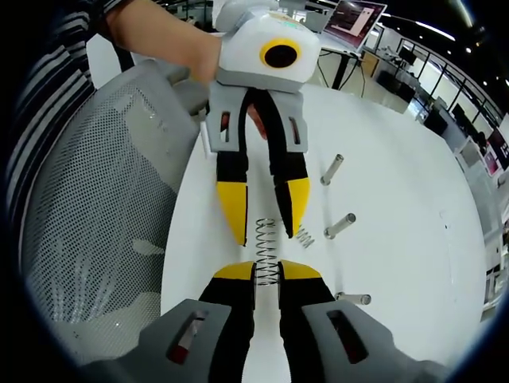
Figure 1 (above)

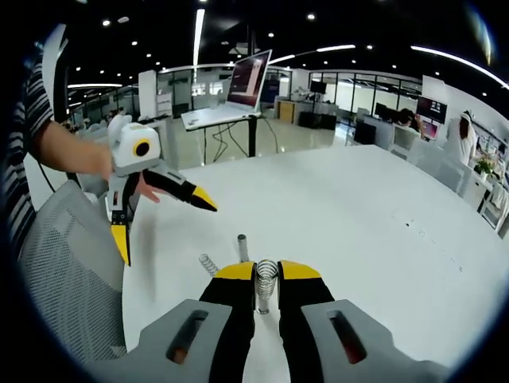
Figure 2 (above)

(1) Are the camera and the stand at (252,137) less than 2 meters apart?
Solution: yes
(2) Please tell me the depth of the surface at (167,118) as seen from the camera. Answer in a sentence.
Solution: Seen from the camera, the surface at (167,118) lies at a depth of 1.739 meters.
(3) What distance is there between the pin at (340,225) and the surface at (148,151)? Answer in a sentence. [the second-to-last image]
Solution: As the crow flies, the pin at (340,225) to the surface at (148,151) is 0.264 meters.
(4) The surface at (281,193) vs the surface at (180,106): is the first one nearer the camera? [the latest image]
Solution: yes
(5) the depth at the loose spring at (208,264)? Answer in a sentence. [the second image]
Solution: The loose spring at (208,264) sits 0.232 meters from the camera.
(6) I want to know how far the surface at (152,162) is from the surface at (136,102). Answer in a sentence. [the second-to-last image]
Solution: The 3D distance between the surface at (152,162) and the surface at (136,102) comes to 0.091 meters.
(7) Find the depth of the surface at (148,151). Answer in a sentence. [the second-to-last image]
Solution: The camera's distance to the surface at (148,151) comes out to 0.193 meters.
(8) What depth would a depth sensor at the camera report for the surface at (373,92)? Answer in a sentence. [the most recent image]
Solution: The surface at (373,92) sits 3.542 meters from the camera.
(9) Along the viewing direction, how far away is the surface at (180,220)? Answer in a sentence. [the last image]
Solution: The z-distance from the camera to the surface at (180,220) is 0.315 meters.
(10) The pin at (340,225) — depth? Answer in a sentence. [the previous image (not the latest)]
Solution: Looking through the camera, the pin at (340,225) is about 0.172 meters away.
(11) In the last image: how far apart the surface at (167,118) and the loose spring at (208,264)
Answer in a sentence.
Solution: distance from the surface at (167,118) to the loose spring at (208,264) is roughly 2.104 meters
